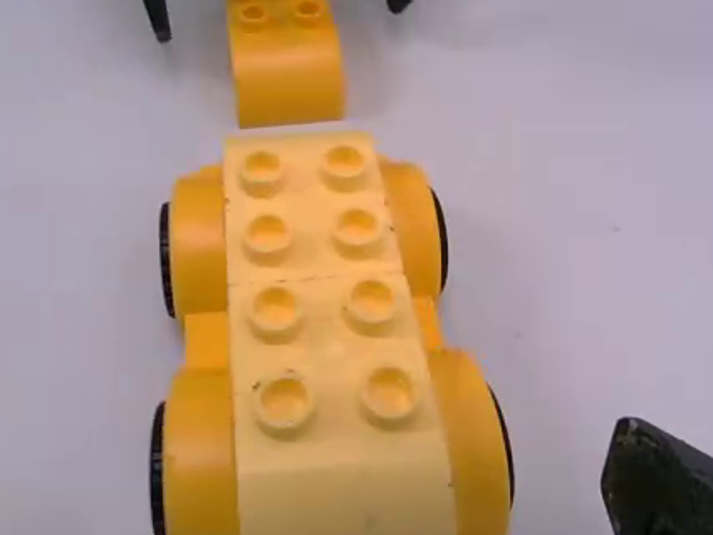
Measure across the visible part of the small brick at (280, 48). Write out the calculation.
Real size ≈ 3.1 cm
Opposite edges: (230, 53), (339, 44)
Size in pixels = √((339 - 230)² + (53 - 44)²) = 109 px
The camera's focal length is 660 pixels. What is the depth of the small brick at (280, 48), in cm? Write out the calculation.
Depth = focal length × real size / size in pixels = 660 × 3.1 / 109 = 18.8 cm
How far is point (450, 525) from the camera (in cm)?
9.7
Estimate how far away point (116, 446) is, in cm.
13.7
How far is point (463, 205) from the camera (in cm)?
17.7
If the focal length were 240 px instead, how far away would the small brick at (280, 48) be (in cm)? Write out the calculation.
Depth = focal length × real size / size in pixels = 240 × 3.1 / 109 = 6.8 cm
